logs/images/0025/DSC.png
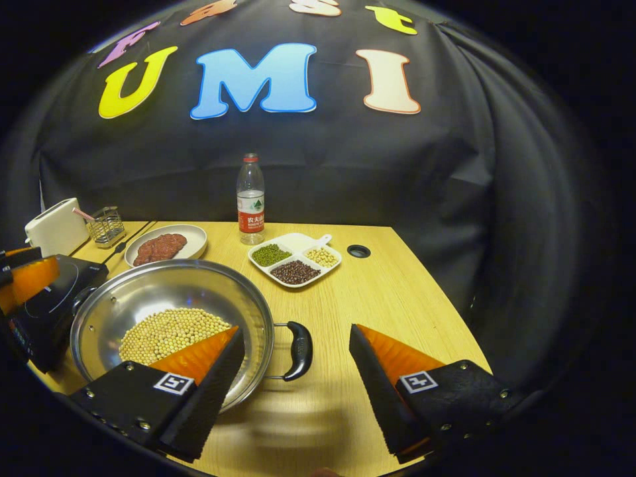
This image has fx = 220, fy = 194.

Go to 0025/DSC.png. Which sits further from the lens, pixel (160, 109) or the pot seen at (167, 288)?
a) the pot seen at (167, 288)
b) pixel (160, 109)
b) pixel (160, 109)
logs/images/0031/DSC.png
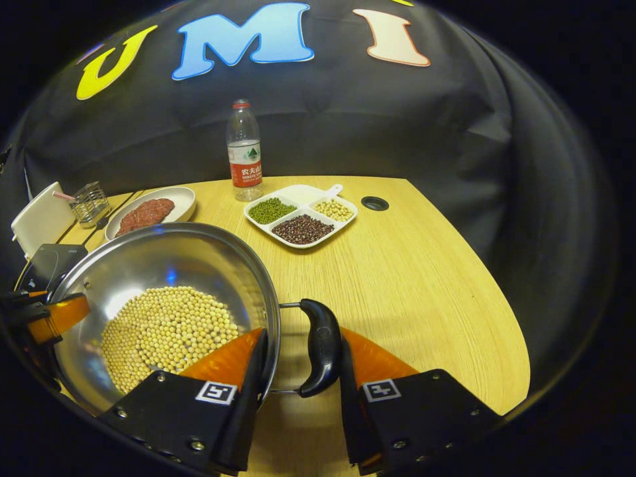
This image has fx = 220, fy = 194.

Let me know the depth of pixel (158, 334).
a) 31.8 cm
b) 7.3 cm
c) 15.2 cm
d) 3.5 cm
c) 15.2 cm
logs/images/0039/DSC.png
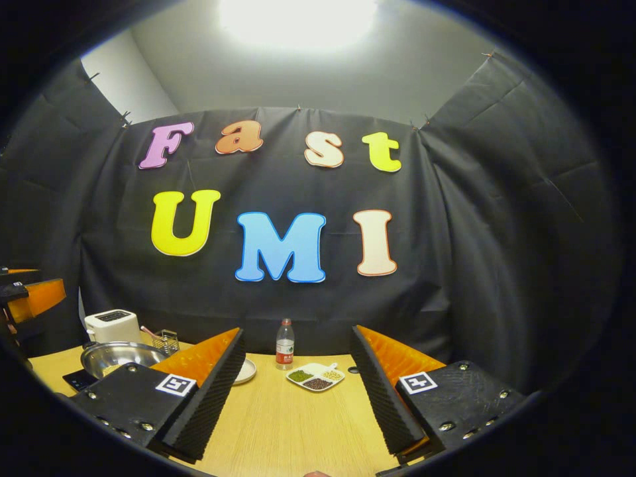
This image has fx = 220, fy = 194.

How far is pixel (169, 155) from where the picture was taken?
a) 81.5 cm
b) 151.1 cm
a) 81.5 cm
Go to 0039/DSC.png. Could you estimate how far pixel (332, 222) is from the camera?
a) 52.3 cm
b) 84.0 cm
b) 84.0 cm
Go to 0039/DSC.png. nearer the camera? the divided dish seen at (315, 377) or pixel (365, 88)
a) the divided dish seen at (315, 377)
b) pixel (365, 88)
a) the divided dish seen at (315, 377)
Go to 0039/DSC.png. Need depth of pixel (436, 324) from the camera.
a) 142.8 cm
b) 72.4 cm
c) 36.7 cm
b) 72.4 cm
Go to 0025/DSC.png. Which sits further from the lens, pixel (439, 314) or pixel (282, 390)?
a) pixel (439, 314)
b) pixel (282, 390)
a) pixel (439, 314)
